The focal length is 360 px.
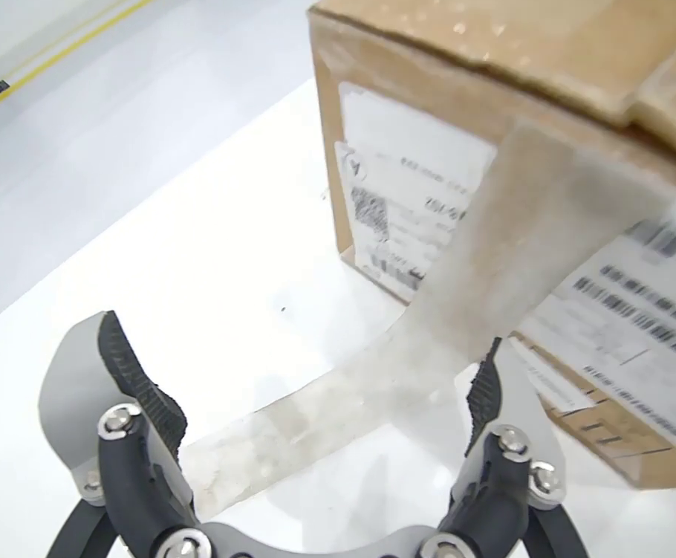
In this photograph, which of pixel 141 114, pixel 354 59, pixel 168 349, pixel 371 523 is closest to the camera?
pixel 354 59

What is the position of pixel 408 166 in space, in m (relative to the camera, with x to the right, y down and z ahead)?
(0.031, -0.050, 0.170)

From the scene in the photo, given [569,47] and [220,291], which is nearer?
[569,47]

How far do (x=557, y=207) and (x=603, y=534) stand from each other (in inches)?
7.26

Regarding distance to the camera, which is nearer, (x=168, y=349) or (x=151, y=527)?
(x=151, y=527)

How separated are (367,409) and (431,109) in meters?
0.17

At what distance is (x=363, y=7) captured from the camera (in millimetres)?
145

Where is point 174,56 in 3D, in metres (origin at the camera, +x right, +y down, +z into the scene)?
(-0.809, -1.106, 1.811)

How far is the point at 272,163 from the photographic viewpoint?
342 millimetres

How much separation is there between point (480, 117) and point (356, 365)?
0.16 meters

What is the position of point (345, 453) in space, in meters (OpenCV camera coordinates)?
(0.005, 0.107, 0.209)

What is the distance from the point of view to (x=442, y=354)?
22.5cm

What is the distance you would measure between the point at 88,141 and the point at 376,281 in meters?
1.80

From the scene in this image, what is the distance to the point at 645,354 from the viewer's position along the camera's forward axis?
0.14m

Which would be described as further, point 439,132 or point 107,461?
point 439,132

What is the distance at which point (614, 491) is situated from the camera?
0.623 feet

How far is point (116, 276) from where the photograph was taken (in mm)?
286

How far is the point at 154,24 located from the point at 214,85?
0.84 meters

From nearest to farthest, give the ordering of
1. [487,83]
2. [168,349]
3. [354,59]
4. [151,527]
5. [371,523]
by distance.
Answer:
[151,527]
[487,83]
[354,59]
[371,523]
[168,349]

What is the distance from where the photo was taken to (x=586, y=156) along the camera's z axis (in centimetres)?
11.0

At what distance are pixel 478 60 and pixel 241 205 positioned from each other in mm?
234

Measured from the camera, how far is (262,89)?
1581mm

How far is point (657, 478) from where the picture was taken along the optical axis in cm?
17.5
